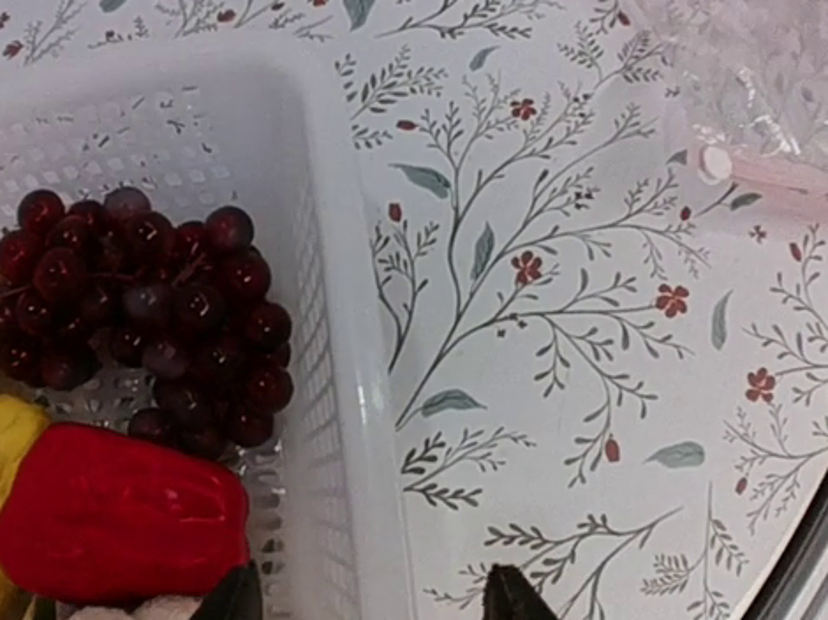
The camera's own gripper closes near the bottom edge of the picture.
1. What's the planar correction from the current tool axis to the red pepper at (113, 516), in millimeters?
left by 86 millimeters, down by 57 millimeters
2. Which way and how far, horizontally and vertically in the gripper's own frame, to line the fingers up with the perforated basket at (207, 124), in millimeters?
left by 61 millimeters, up by 52 millimeters
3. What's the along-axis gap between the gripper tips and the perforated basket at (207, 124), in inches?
6.0 inches
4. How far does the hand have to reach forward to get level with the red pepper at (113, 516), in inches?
2.5 inches
